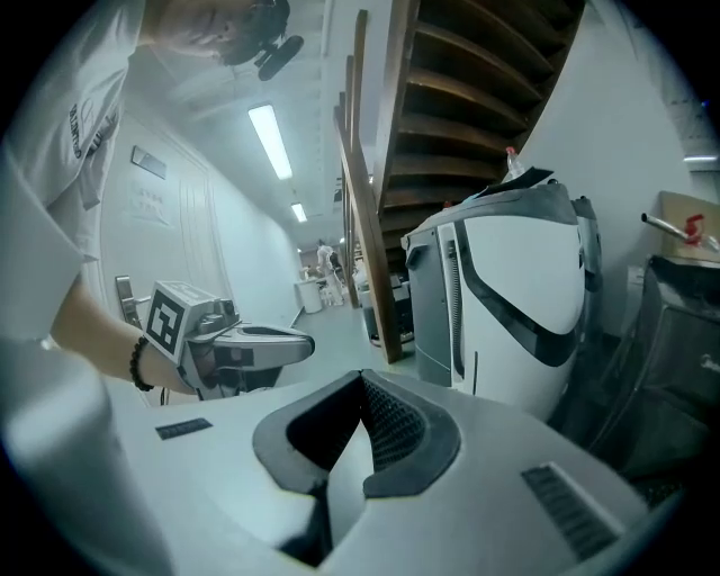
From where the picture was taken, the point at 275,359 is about 0.5 ft away.
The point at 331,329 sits 8.2 ft from the camera.
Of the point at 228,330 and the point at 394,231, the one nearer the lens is the point at 228,330.
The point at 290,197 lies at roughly 9.6 ft from the camera.
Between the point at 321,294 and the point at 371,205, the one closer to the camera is the point at 371,205.
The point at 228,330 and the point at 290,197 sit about 11.6 ft from each other.
